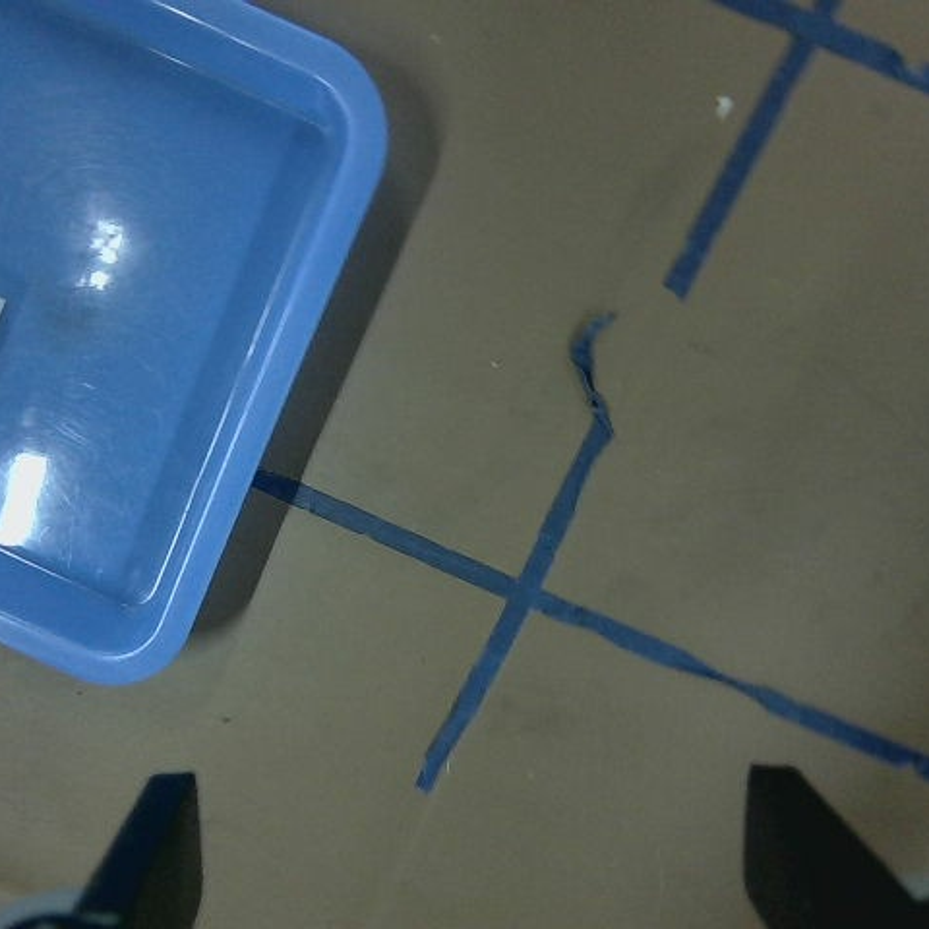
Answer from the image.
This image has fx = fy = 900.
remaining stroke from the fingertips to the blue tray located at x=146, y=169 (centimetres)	21.6
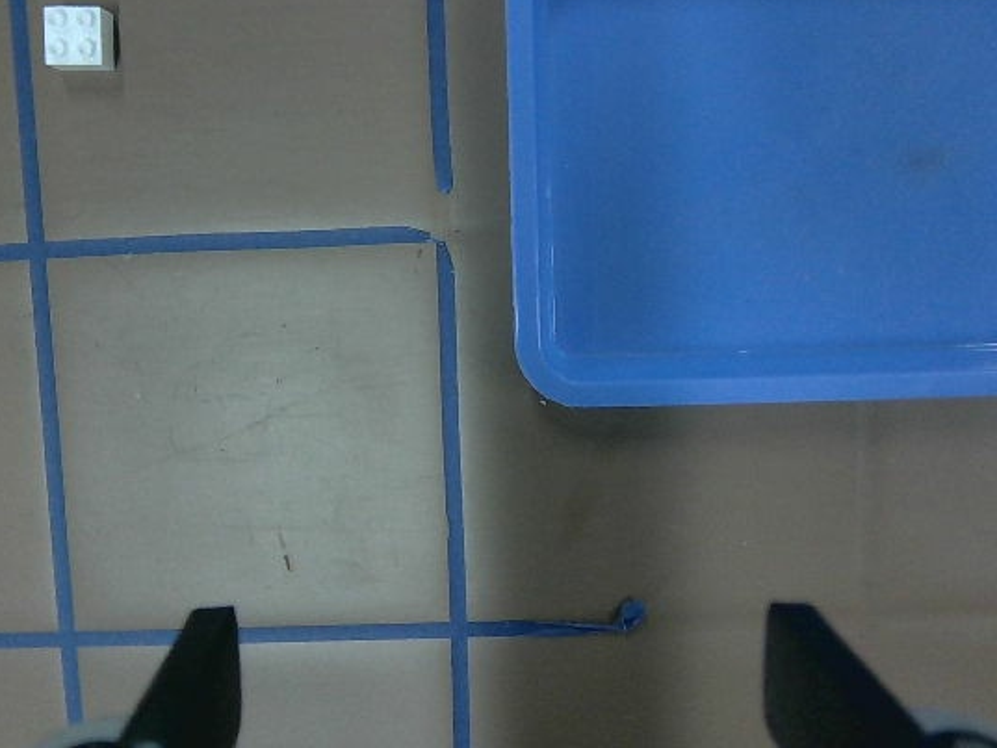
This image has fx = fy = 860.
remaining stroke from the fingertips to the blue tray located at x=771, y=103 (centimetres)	34.5
